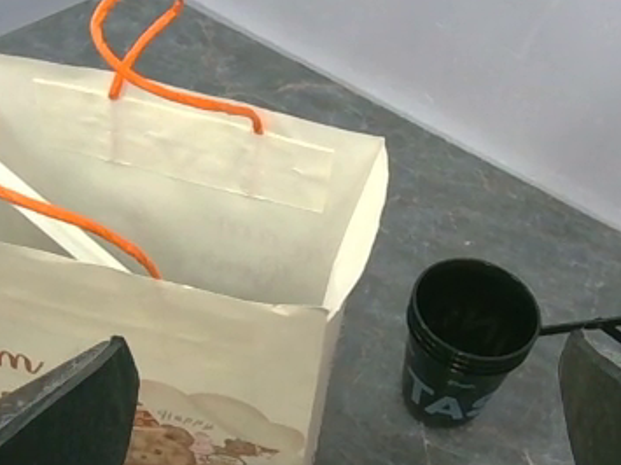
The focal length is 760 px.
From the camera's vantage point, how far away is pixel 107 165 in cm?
40.9

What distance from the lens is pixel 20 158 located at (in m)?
0.410

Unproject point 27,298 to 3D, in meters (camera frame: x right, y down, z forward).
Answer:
(-0.114, 0.027, 0.310)

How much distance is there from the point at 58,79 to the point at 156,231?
0.320ft

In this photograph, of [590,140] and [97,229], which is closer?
[97,229]

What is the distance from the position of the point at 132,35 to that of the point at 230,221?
0.556 m

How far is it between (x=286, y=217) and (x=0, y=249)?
15.6 cm

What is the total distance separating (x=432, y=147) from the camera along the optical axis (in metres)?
0.808

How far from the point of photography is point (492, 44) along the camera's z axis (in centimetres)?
76.0

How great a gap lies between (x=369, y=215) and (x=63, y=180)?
0.180 metres

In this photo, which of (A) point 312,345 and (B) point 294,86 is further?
(B) point 294,86

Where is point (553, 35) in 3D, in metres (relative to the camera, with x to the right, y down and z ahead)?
(0.233, -0.187, 0.717)

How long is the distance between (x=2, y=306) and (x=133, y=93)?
0.403 ft

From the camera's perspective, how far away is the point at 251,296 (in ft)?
1.481

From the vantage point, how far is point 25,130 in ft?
1.309

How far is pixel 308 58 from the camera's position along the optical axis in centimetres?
89.9

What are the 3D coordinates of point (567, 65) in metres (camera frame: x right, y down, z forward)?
(0.248, -0.161, 0.721)

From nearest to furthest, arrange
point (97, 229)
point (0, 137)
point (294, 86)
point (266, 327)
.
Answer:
1. point (97, 229)
2. point (266, 327)
3. point (0, 137)
4. point (294, 86)

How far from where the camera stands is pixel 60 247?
0.391 meters

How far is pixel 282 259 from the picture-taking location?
0.428 meters

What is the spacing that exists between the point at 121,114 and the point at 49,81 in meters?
0.037

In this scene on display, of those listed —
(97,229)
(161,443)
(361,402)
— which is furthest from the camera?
(361,402)

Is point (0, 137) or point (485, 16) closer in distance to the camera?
point (0, 137)
